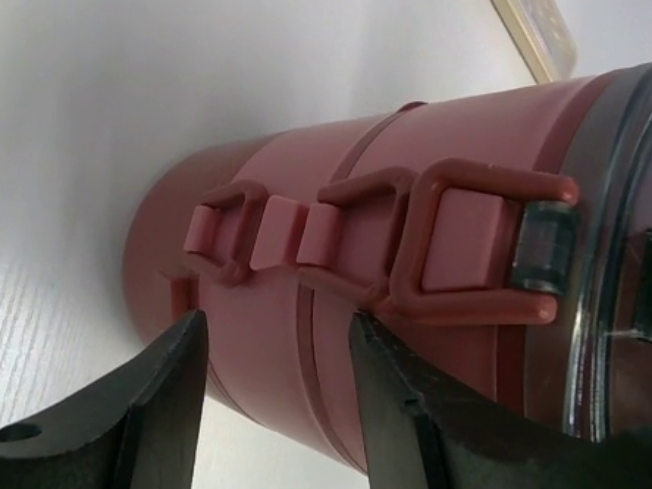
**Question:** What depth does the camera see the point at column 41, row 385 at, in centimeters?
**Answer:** 27.6

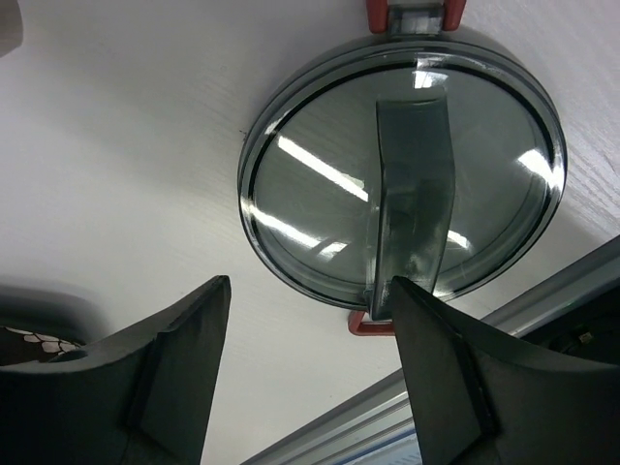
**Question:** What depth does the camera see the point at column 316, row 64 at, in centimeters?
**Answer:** 13.8

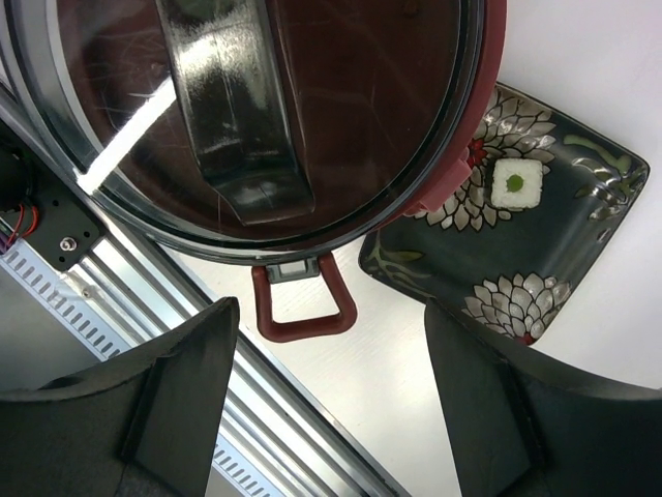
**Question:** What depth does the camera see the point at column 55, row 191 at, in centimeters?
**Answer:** 38.4

